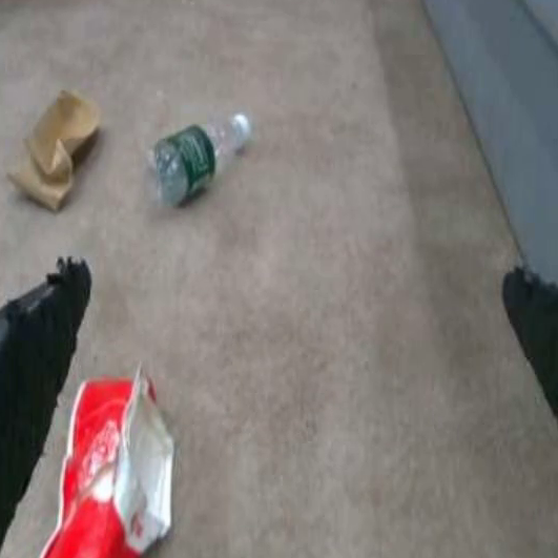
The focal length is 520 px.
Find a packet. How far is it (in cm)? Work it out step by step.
Pixel: (105, 492)
Opposite edges: (60, 500), (170, 528)
Size in the image = sqrt((170 - 60)**2 + (528 - 500)**2) = 114 px
True size ~ 8.7 cm
Distance from the camera = focal length * true size / size in the image = 520 * 8.7 / 114 = 39.7 cm
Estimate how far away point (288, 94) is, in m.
0.871
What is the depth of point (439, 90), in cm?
86.5
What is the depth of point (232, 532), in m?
0.388
